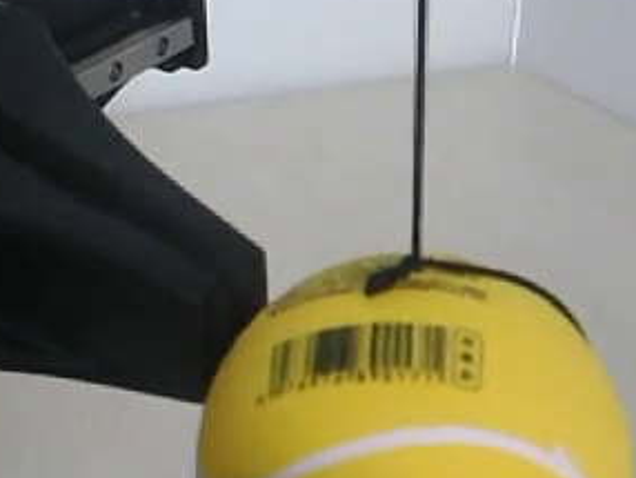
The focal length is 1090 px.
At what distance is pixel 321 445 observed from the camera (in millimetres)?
115

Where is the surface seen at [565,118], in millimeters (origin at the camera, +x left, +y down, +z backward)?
(-190, -92, -854)

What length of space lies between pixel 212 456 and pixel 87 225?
4.6cm

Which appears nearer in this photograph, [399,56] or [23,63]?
[23,63]

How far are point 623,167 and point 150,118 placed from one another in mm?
355

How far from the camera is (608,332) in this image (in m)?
0.544

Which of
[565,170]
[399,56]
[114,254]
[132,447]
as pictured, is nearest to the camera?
[114,254]

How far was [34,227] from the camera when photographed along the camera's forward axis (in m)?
0.154

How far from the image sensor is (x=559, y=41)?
2.949 ft

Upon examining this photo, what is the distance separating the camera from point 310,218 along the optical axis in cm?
67.4

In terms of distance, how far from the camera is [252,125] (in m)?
0.843

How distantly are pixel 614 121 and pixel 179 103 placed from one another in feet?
1.109

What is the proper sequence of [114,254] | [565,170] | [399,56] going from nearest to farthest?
1. [114,254]
2. [565,170]
3. [399,56]

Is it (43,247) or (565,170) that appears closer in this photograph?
(43,247)

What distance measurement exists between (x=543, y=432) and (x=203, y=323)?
5.3cm

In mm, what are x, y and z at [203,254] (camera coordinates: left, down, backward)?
(16, 2, -153)

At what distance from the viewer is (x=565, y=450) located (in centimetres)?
11.7

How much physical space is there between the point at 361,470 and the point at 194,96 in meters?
0.782

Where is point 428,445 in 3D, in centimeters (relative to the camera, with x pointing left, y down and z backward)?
(-1.1, 2.1, -11.3)

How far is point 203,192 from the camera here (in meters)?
0.713

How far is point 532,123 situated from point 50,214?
2.364 ft

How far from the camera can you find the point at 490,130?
83.1cm
